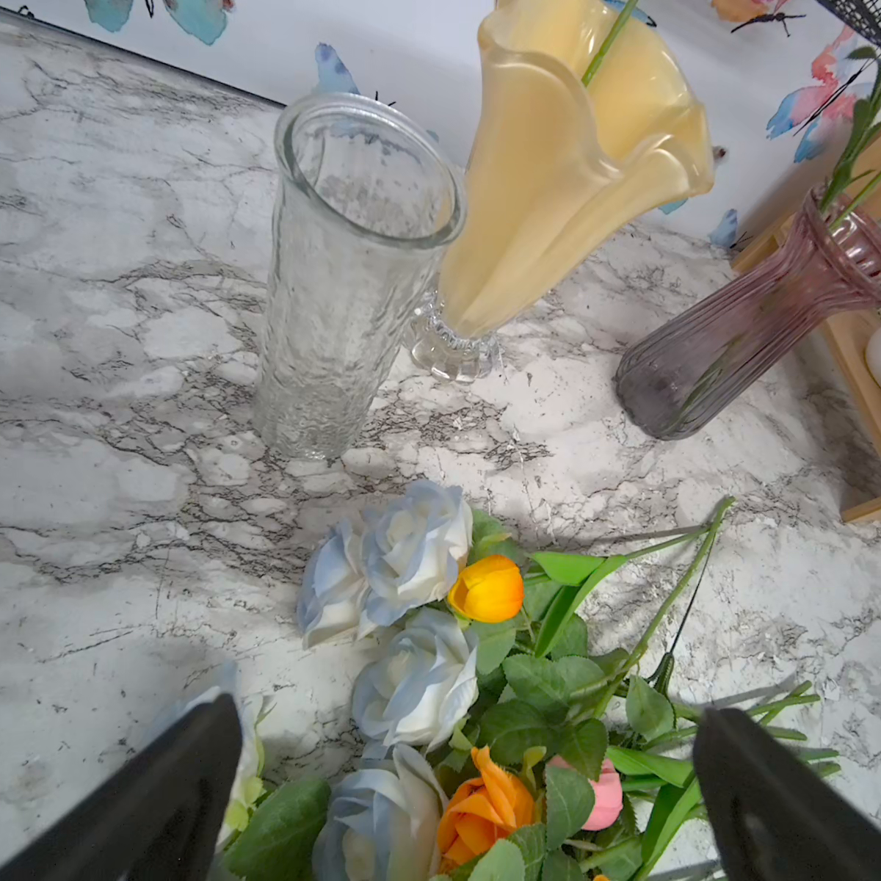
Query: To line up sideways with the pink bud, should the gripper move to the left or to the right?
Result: right
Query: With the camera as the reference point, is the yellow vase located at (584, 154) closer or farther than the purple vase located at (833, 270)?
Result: closer
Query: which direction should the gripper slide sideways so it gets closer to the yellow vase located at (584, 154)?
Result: right
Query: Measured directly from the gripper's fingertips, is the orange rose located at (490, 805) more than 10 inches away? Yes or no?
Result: no
